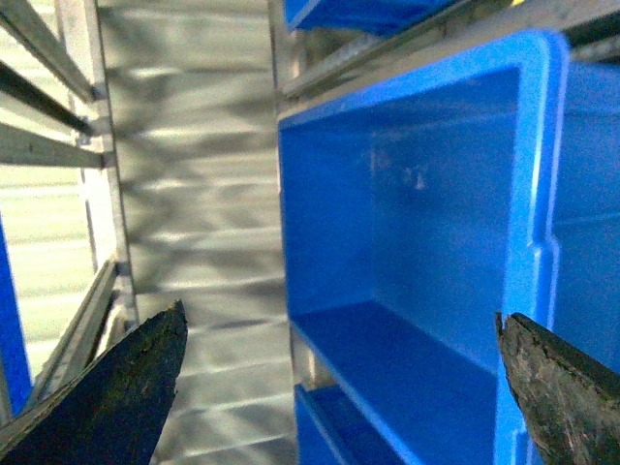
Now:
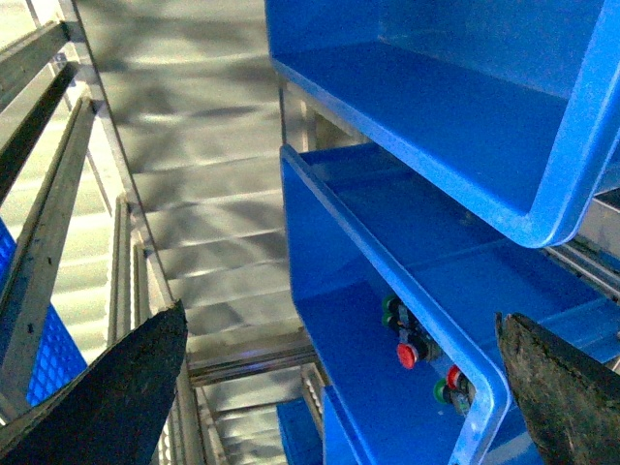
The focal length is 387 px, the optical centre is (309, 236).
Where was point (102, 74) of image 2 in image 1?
[138, 295]
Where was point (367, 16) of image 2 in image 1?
[362, 284]
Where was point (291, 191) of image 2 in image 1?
[303, 425]
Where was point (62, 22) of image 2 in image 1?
[117, 263]
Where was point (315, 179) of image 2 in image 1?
[325, 424]
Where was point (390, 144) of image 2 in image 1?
[386, 439]
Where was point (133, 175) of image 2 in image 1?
hidden
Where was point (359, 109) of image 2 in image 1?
[361, 398]
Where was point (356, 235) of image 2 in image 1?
out of view
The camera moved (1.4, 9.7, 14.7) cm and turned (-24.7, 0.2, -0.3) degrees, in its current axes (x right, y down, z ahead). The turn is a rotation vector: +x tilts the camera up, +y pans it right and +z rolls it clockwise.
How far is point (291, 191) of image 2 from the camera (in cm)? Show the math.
Match in image 1: (303, 425)
Lens distortion: small
Corrected for the turn = (303, 425) rotated by (24.7, -0.2, 0.3) degrees = (302, 245)
Disparity in y = 245 - 191 = 54 px
Pixels from centre = 245 - 236 = 9 px
Depth = (focal length · move down - pixels from centre · move ahead) / disparity = (387 · 9.7 - 9 · 14.7) / 54 = (3753.9 - 132.3) / 54 = 3621.6 / 54 = 67.1 cm
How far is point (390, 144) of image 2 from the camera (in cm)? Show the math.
Match in image 1: (386, 439)
Lens distortion: small
Corrected for the turn = (386, 439) rotated by (24.7, -0.2, 0.3) degrees = (375, 256)
Disparity in y = 256 - 144 = 112 px
Pixels from centre = 256 - 236 = 20 px
Depth = (focal length · move down - pixels from centre · move ahead) / disparity = (387 · 9.7 - 20 · 14.7) / 112 = (3753.9 - 294) / 112 = 3459.9 / 112 = 30.9 cm
